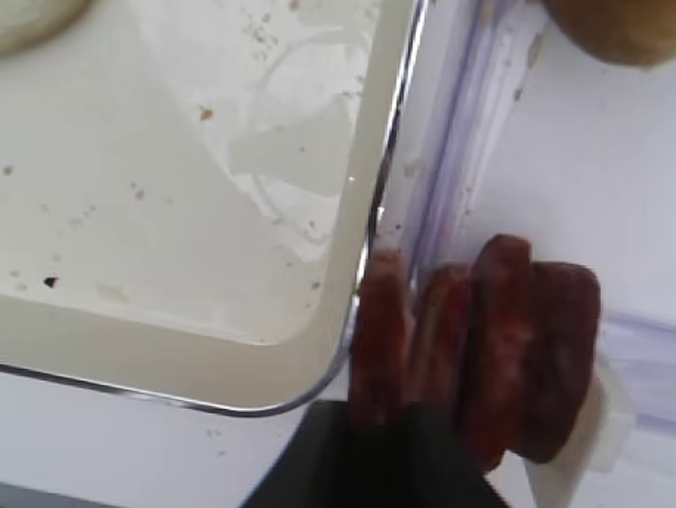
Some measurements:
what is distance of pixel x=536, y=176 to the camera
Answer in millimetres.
201 millimetres.
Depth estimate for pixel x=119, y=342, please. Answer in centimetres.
21.8 centimetres.
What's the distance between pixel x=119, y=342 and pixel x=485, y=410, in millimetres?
119 millimetres.
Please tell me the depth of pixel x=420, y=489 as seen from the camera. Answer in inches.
3.5 inches.
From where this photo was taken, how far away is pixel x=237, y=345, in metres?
0.223 metres.
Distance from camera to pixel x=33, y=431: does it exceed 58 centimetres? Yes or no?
No.
